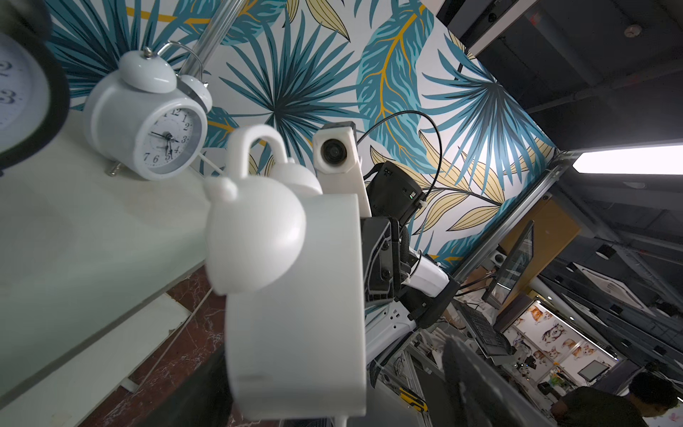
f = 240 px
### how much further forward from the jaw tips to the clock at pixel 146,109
Approx. 14 cm

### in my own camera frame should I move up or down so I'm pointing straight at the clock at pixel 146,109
Up

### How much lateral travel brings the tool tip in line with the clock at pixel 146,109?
Left 15 cm

